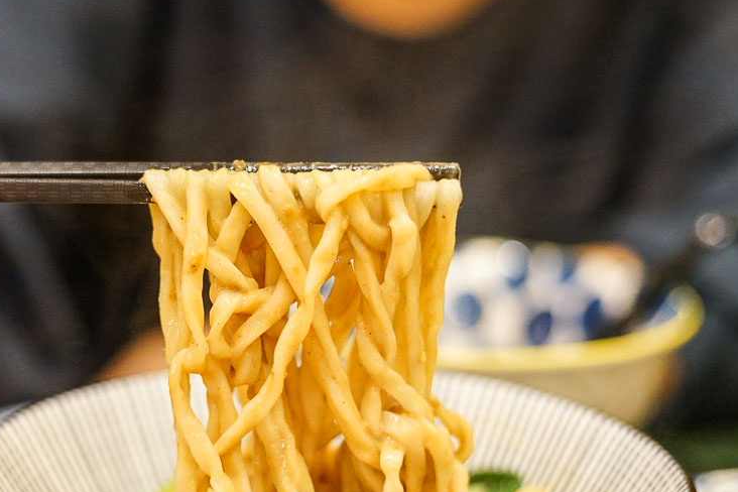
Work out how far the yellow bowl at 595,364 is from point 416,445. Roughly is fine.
159 mm.
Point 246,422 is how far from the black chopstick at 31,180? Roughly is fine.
79 mm.
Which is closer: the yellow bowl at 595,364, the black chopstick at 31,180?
The black chopstick.
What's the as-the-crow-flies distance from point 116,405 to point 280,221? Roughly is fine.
91 mm.
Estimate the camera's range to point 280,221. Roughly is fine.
334 mm.
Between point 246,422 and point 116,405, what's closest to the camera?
Point 246,422.
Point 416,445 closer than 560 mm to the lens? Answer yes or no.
Yes.
